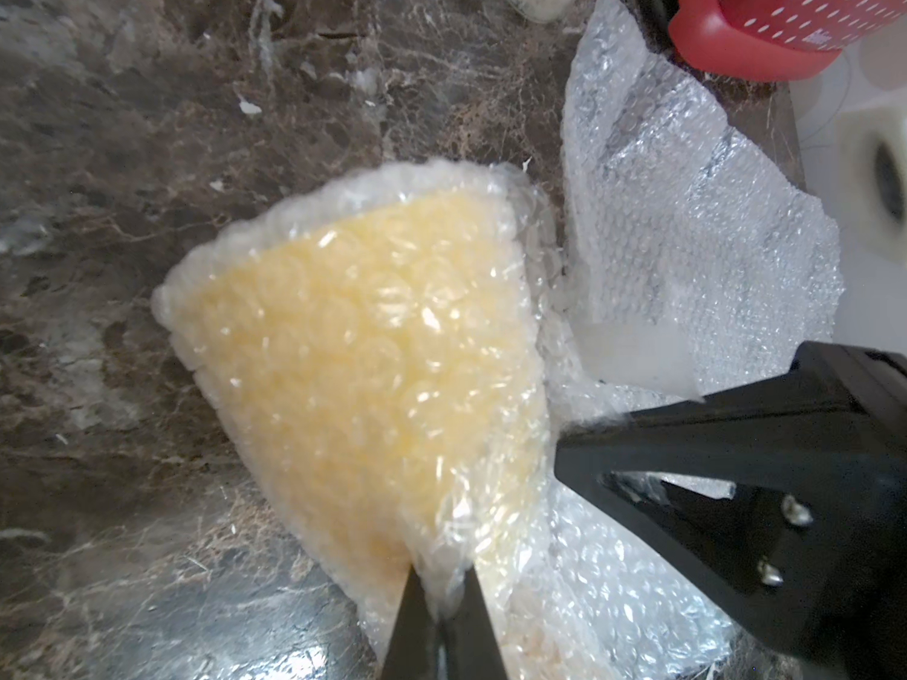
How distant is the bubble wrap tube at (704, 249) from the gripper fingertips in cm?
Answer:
30.2
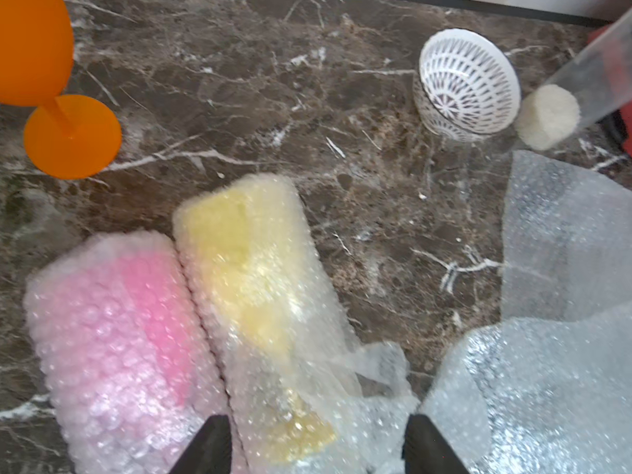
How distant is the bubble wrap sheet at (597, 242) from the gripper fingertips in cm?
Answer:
43.7
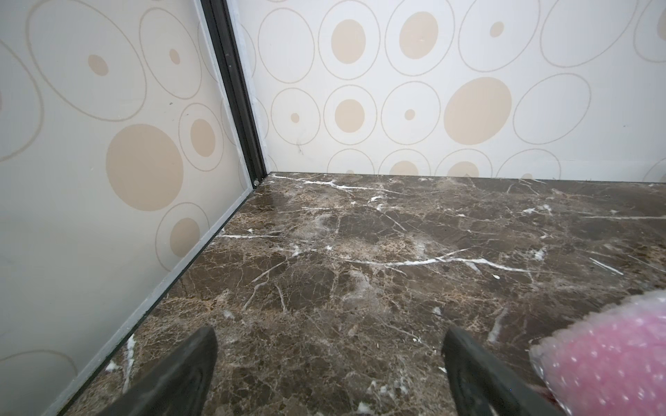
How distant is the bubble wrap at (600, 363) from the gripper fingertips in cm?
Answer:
14.5
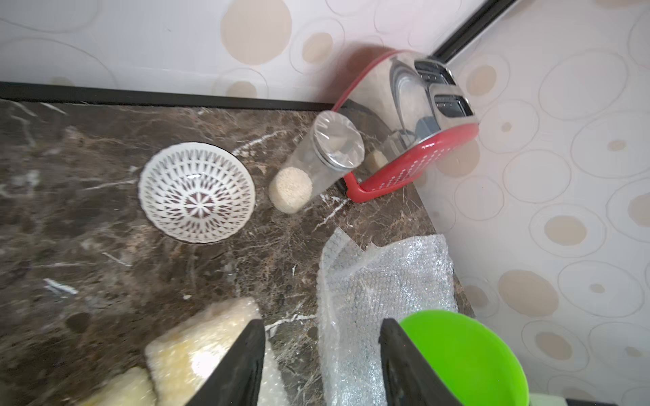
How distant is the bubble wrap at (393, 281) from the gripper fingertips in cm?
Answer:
37.4
